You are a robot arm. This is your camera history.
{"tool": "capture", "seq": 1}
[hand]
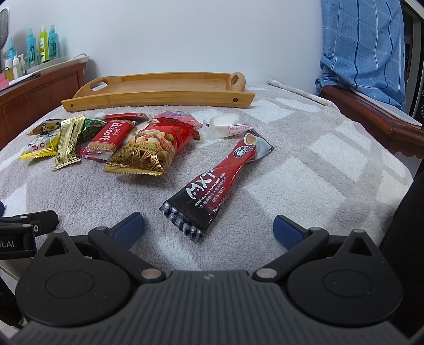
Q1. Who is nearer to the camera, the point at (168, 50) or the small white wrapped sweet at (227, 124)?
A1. the small white wrapped sweet at (227, 124)

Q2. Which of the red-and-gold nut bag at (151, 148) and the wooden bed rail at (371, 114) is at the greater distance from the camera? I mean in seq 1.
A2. the wooden bed rail

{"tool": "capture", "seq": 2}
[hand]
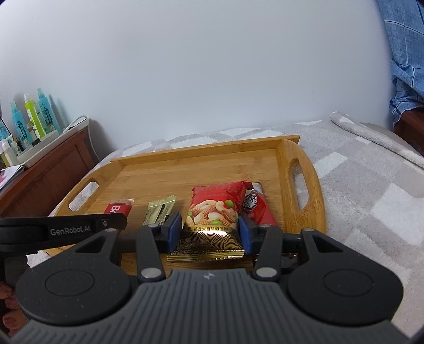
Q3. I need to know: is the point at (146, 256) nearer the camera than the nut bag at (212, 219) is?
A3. yes

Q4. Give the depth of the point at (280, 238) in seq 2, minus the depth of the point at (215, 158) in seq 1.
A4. -0.124 m

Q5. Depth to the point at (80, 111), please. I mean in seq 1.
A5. 0.323 m

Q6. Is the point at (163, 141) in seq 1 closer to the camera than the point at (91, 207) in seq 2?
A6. yes

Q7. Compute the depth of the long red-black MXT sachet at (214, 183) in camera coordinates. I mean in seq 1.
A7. 0.158 m

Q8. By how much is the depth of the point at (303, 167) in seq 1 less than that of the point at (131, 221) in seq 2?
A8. 0.034 m

